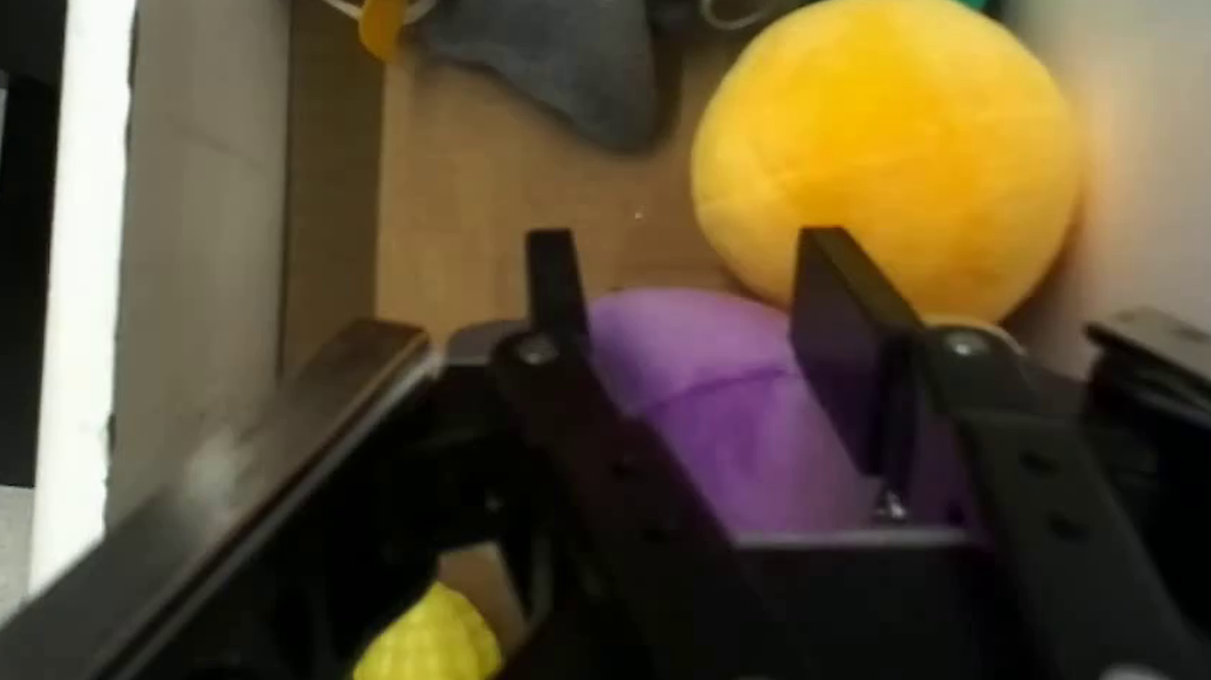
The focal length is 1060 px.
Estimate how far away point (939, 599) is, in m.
0.09
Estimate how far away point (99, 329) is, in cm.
16.3
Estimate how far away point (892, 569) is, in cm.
9.6
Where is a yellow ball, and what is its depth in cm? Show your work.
Location: (885, 148)
Endpoints: (696, 131), (1088, 170)
Size in pixels = √((1088 - 696)² + (170 - 131)²) = 394 px
Physical size ≈ 6.7 cm
Distance = focal length · physical size / size in pixels = 1060 · 6.7 / 394 = 18.0 cm
